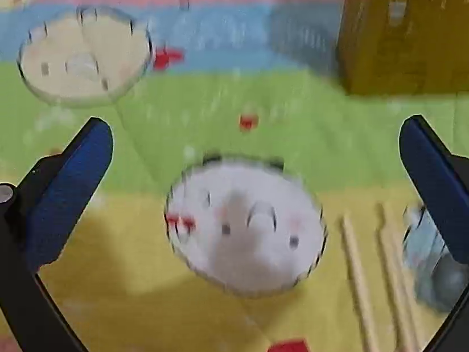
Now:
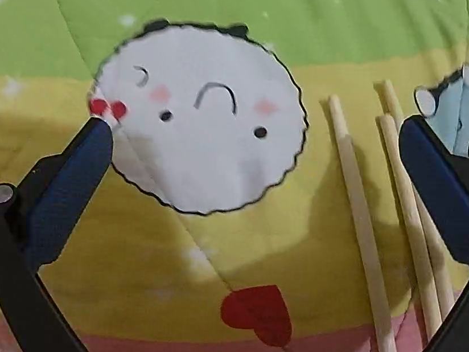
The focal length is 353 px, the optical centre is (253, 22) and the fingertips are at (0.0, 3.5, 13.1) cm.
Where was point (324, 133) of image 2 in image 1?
[338, 241]
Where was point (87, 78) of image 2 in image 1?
[161, 197]
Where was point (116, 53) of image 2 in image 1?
[183, 178]
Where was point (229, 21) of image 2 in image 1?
[269, 154]
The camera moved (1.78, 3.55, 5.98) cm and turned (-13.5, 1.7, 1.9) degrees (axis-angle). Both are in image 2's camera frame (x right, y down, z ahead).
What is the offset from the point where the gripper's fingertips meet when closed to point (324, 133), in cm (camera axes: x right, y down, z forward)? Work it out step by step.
Same point in image 1: (338, 241)
Lens distortion: too large to triangulate
Depth by eye ≈ 13.7 cm
Right of the camera ≈ 2.9 cm
Down from the camera ≈ 4.5 cm
From the fingertips = (right, down, depth) - fingertips = (2.9, 4.5, 13.7) - (0.0, 3.5, 13.1) = (2.9, 1.0, 0.6) cm
Between the fingers? maybe
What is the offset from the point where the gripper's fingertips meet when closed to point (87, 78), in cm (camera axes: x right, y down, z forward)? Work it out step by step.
Same point in image 1: (161, 197)
Lens distortion: large, but it has little effect on this depth
Without the rotation = (161, 197) rotated by (13.5, -1.7, -1.9) degrees = (162, 106)
Disparity in x = 162 - 87 = 75 px
Pixels from centre = 162 - 253 = -91 px
Depth = (focal length · move right - pixels from centre · move ahead) / disparity = (353 · 1.78 - (-91) · 5.98) / 75 = (628.34 - (-544.18)) / 75 = 1172.52 / 75 = 15.6 cm
Right of the camera ≈ -8.1 cm
Down from the camera ≈ 2.7 cm
From the fingertips = (right, down, depth) - fingertips = (-8.1, 2.7, 15.6) - (0.0, 3.5, 13.1) = (-8.1, -0.8, 2.5) cm
Between the fingers? no
